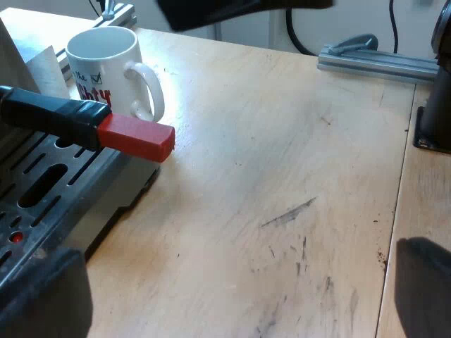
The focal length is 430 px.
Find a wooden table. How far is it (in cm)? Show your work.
Position in the image: (282, 176)
Opposite edges: (151, 189), (392, 226)
Apparent size = √((392 - 151)² + (226 - 189)²) = 244 px
Physical size ≈ 24.3 cm
Distance = focal length · physical size / apparent size = 430 · 24.3 / 244 = 42.8 cm
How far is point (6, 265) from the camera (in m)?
0.317
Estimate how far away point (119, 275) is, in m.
0.375
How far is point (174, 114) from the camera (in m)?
0.546
